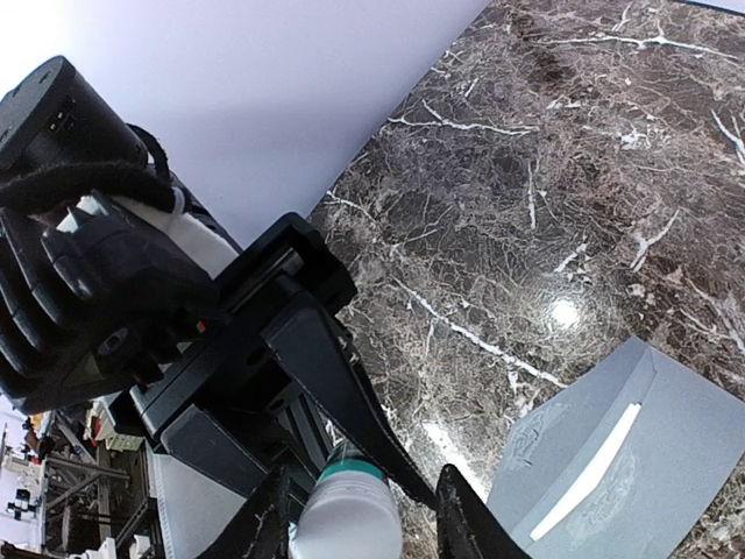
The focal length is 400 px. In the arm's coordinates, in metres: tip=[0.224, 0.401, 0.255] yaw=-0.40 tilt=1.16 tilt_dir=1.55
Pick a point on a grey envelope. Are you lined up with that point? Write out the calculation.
Grey envelope: at (683, 445)
Spot straight below the gripper: (363, 483)
Offset right in the picture ≈ 0.091 m
Offset up in the picture ≈ 0.004 m
Picture right, in the arm's axes = (cos(yaw), sin(yaw)) = (cos(-0.40), sin(-0.40)) = (0.921, -0.389)
Picture up, in the arm's axes = (-sin(yaw), cos(yaw)) = (0.389, 0.921)
Move = offset right · picture right + offset up · picture up = 0.091 · (0.921, -0.389) + 0.004 · (0.389, 0.921) = (0.085, -0.032) m
New position = tip + move = (0.224, 0.401) + (0.085, -0.032) = (0.309, 0.369) m
Distance to move = √(0.085² + (-0.032)²) = 0.091 m
Lined up (within 0.02 m)? 0.091 ≥ 0.02, so no
